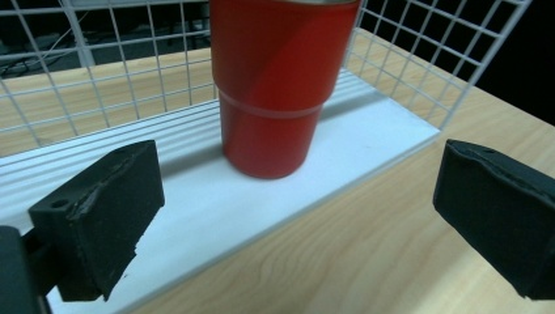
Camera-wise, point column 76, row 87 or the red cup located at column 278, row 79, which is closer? the red cup located at column 278, row 79
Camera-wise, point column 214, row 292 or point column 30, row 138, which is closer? point column 214, row 292
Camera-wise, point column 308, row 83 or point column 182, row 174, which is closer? point column 308, row 83
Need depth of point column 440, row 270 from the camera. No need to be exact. 210mm
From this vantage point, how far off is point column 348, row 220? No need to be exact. 231mm
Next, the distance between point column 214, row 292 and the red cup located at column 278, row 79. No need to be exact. 137mm
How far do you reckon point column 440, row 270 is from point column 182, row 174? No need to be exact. 210mm
